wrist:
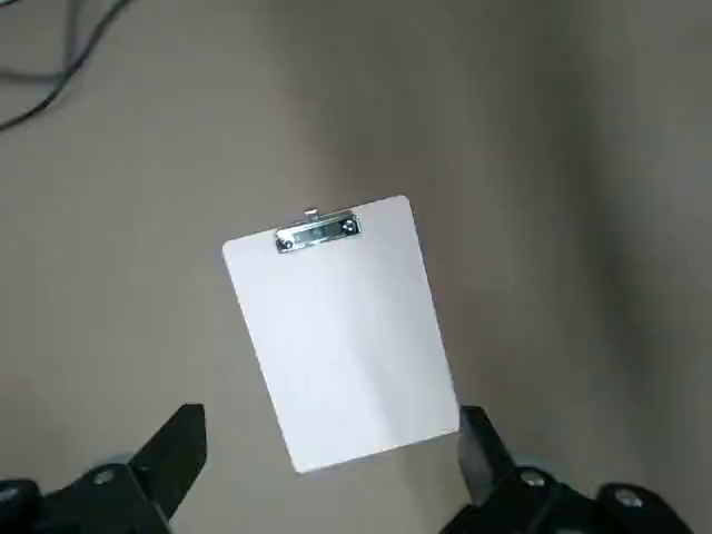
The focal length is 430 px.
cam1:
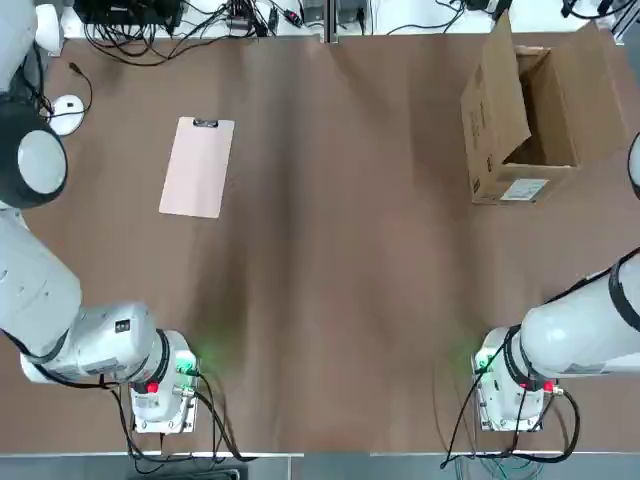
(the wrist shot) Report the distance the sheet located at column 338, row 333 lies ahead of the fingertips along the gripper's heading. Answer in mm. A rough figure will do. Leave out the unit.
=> 364
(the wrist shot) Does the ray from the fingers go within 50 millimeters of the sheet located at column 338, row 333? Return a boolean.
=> false
